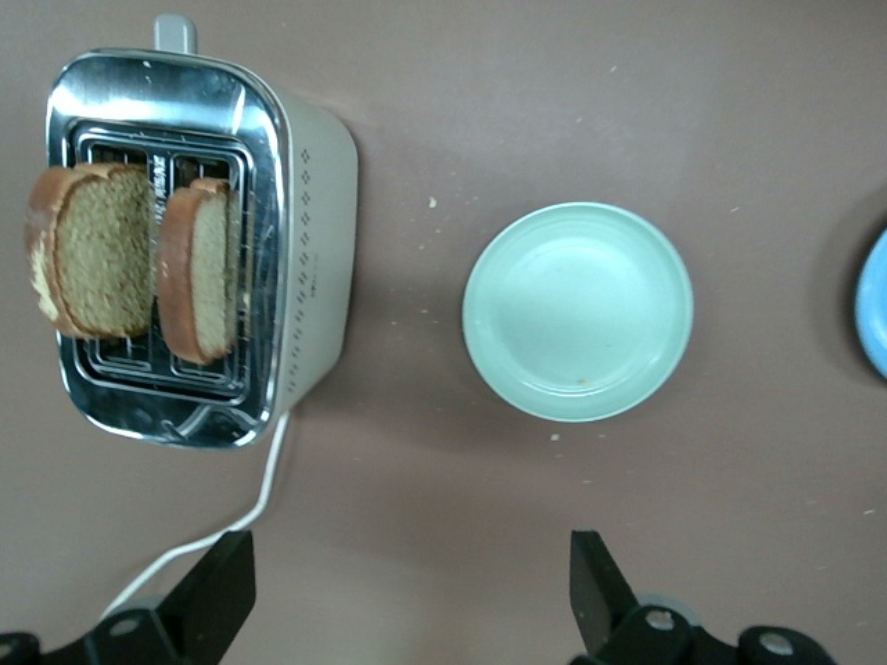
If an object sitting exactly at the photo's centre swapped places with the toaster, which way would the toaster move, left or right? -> right
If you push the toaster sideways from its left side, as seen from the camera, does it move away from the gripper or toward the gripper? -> toward the gripper
